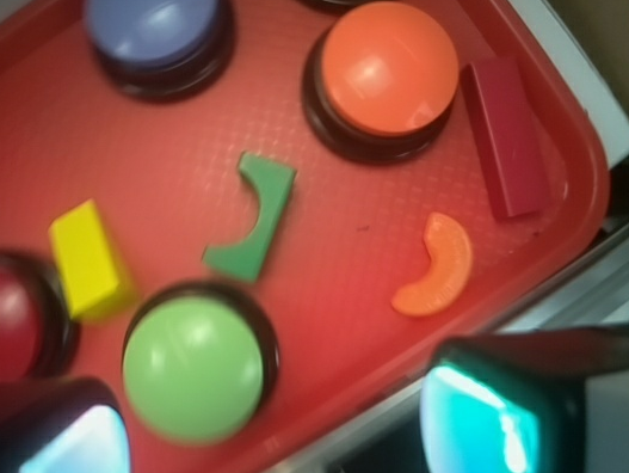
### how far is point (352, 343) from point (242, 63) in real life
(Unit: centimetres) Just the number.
19.5

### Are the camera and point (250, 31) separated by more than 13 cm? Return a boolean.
true

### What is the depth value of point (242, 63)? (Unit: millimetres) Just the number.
260

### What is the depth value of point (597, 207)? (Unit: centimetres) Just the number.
24.9

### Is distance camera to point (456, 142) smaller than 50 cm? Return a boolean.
true

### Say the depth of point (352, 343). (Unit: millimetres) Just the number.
249

